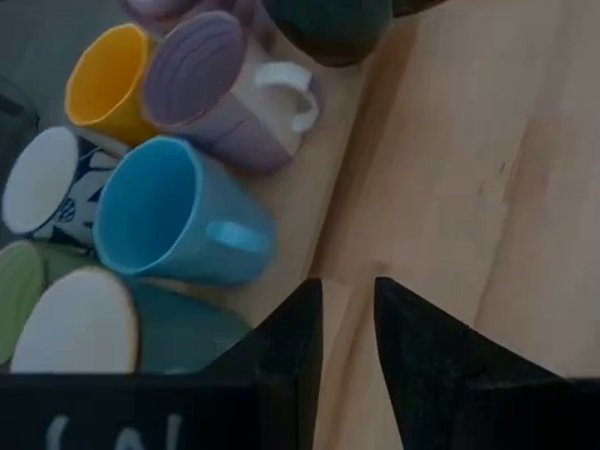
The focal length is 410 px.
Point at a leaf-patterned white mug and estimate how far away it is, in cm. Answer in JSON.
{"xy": [61, 169], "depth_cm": 27.1}
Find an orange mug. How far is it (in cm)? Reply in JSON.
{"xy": [104, 85], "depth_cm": 32.5}
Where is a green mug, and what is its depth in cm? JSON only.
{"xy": [29, 264], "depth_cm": 25.4}
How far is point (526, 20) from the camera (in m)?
0.325
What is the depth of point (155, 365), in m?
0.192
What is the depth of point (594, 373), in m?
0.243
